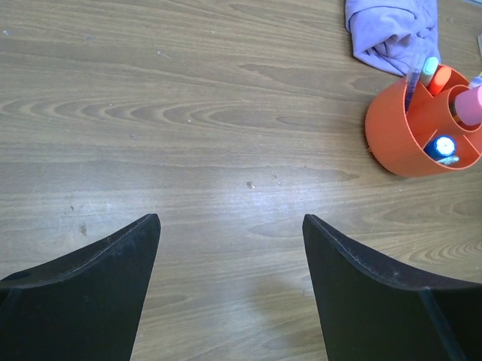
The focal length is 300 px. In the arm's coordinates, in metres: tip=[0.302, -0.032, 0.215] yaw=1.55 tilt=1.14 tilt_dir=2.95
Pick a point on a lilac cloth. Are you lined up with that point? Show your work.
Lilac cloth: at (385, 28)
Where the gripper would land, going straight down: (174, 240)
Offset right in the image ≈ 0.288 m
Offset up in the image ≈ 0.317 m
Image right, in the arm's axes = (cos(yaw), sin(yaw)) = (cos(1.55), sin(1.55)) = (0.021, 1.000)
Image up, in the arm's axes = (-sin(yaw), cos(yaw)) = (-1.000, 0.021)
Move = offset right × image right + offset up × image up = 0.288 × (0.021, 1.000) + 0.317 × (-1.000, 0.021) = (-0.311, 0.295) m
Target = tip + move = (0.302, -0.032) + (-0.311, 0.295) = (-0.009, 0.263) m
Length of the move = √((-0.311)² + 0.295²) = 0.429 m
Lined up (within 0.02 m)? 0.429 ≥ 0.02, so no
